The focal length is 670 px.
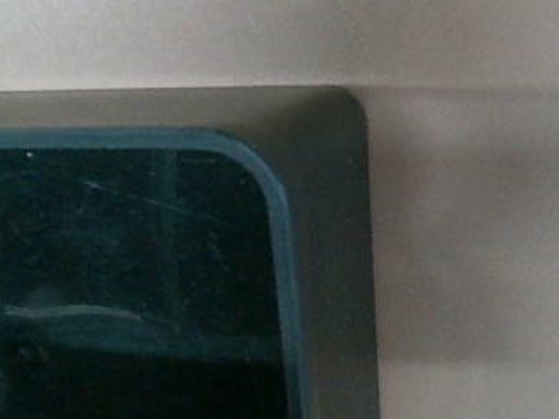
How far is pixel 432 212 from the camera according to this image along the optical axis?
0.209 metres

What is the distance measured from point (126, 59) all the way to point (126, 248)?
63 millimetres

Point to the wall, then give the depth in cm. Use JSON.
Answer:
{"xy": [333, 260], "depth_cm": 15.2}

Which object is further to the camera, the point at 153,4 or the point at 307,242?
the point at 153,4

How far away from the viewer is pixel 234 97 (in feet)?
0.564

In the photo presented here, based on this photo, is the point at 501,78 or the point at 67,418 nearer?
the point at 501,78

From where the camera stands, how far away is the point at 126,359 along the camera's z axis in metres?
0.253

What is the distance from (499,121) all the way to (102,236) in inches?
5.38

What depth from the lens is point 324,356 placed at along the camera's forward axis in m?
0.143

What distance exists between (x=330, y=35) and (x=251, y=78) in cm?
3.0

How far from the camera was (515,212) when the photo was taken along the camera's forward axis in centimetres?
19.9

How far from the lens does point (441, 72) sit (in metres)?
0.193

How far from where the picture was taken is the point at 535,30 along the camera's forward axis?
0.589ft

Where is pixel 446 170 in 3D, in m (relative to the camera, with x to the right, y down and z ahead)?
(0.052, -0.012, 0.202)

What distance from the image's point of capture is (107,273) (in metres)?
0.240

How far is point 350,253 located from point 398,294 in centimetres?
5.8

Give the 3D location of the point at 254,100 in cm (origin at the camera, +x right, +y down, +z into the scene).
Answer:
(-0.6, -2.6, 15.9)

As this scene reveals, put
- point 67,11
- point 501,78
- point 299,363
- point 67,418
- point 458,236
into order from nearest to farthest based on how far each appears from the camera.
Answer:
point 299,363
point 501,78
point 458,236
point 67,11
point 67,418
